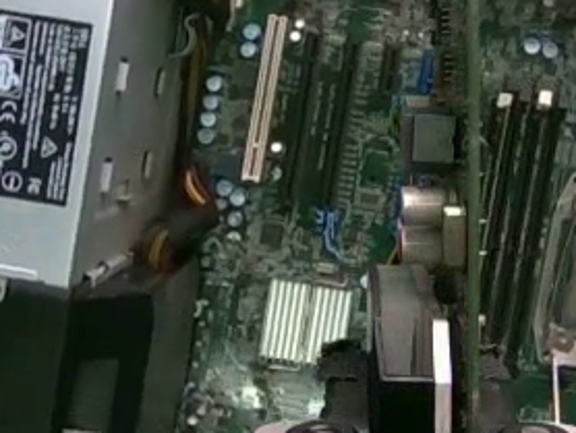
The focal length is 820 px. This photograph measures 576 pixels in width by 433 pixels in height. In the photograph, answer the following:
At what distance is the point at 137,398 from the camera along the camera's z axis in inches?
13.12

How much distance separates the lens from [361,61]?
421mm

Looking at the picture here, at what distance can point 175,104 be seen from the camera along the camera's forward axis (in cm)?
41.3

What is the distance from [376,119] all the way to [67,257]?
189 mm

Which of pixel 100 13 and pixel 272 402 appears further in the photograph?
pixel 272 402

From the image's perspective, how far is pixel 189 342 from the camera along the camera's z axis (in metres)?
0.443

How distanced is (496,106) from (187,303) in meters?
0.182

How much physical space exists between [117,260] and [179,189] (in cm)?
10.1

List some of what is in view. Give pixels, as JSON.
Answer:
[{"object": "gpu", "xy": [461, 127]}]

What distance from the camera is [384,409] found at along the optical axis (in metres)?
0.121

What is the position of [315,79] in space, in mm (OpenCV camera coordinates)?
(15, -72, 422)

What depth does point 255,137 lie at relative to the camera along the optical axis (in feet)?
1.369

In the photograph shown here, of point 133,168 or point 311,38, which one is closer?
point 133,168

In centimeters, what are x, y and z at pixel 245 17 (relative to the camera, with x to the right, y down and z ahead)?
(-2.2, -10.4, 42.2)

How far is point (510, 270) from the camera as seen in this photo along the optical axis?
426mm

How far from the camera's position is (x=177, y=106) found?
41.4cm

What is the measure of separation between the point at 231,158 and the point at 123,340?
0.137 m

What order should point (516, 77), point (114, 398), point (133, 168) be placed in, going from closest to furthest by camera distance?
point (114, 398)
point (133, 168)
point (516, 77)
